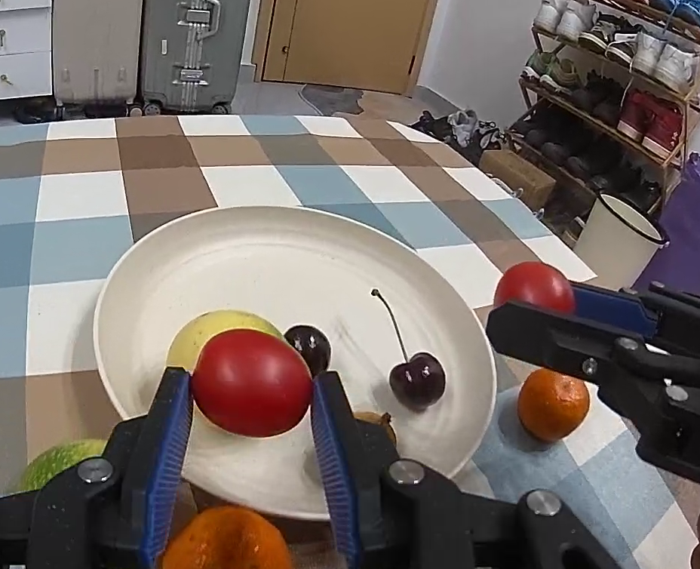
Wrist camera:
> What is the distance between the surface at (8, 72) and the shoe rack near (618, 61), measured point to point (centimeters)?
It's about 195.2 centimetres.
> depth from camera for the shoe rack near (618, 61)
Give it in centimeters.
Maybe 115.5 centimetres.
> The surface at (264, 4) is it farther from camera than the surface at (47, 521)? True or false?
true
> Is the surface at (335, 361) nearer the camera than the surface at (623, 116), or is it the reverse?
I'd say the surface at (335, 361).
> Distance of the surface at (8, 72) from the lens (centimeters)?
108.1 centimetres or so.
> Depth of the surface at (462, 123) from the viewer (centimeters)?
Estimated at 187.0 centimetres.
